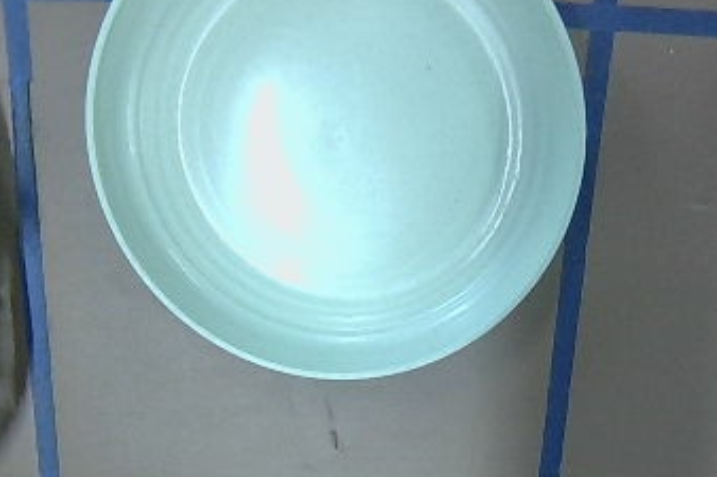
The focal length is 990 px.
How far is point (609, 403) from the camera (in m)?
0.45
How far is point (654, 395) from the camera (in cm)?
44.8
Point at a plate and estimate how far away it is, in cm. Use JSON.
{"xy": [340, 115], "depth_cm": 40.4}
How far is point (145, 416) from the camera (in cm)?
46.2
